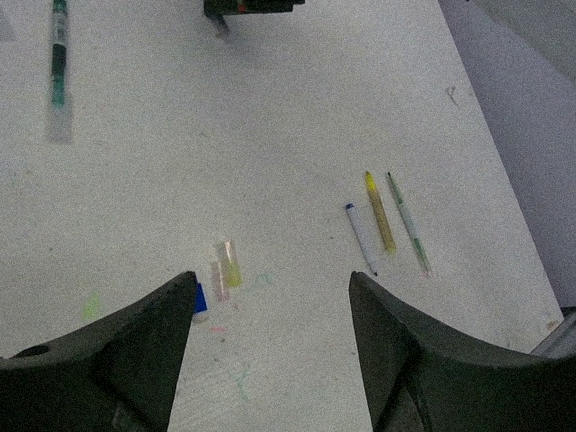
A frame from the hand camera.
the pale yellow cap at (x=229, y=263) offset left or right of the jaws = 0.046 m to the left
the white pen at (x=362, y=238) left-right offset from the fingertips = 0.088 m to the right
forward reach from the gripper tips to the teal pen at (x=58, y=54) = 0.201 m
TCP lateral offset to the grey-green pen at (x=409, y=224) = 0.159 m to the right
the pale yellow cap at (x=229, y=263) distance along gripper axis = 0.094 m
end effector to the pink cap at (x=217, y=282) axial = 0.079 m
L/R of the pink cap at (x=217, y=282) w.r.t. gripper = left
